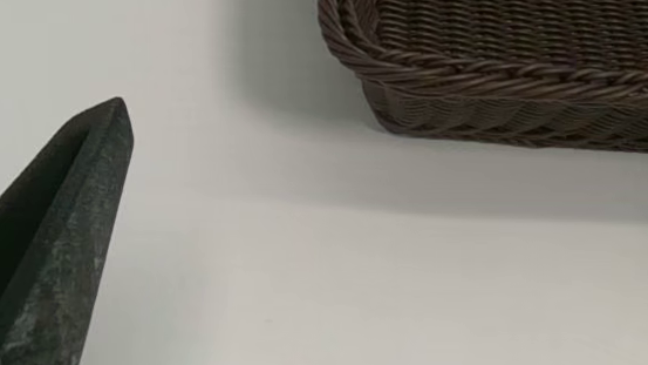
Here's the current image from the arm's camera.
For pixel (x=606, y=21) versus pixel (x=261, y=269), closer to the camera is pixel (x=261, y=269).
For pixel (x=4, y=76) versus pixel (x=451, y=351), closer to the camera is pixel (x=451, y=351).
The distance between the camera and pixel (x=141, y=82) comes out to 439 millimetres.
As far as I can tell, pixel (x=540, y=156) is 426 millimetres from the camera.
Measured point to point, pixel (x=4, y=76) and pixel (x=141, y=82) are 79 millimetres apart.
The camera sees pixel (x=403, y=142) at a depth of 427 millimetres.
